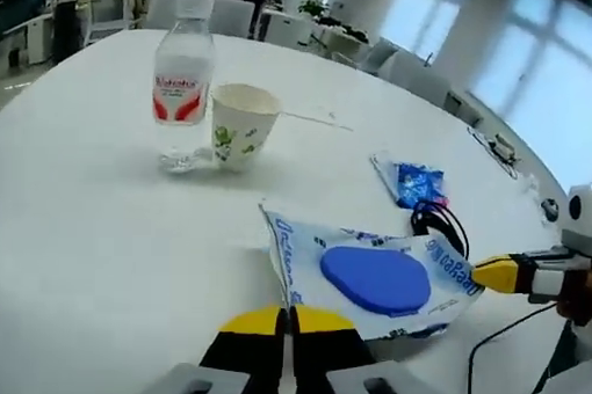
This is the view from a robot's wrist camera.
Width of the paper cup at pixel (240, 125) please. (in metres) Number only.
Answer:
0.061
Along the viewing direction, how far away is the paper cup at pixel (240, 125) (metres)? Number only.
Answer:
0.222
